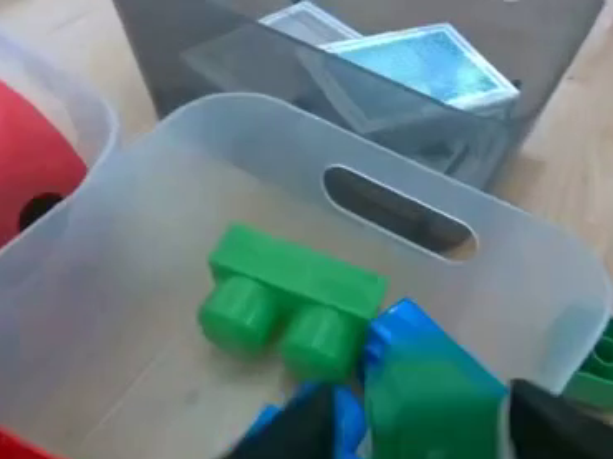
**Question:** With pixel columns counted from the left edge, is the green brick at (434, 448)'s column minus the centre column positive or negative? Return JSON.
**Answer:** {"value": "positive"}

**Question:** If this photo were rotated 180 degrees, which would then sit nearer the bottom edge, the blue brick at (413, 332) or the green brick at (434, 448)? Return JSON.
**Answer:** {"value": "the blue brick"}

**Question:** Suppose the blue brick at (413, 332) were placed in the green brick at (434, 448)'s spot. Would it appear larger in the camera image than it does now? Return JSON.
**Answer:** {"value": "yes"}

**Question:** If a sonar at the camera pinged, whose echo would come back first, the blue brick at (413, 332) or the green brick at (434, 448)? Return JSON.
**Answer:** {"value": "the green brick"}

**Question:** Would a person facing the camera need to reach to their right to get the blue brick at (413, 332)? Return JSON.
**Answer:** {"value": "no"}

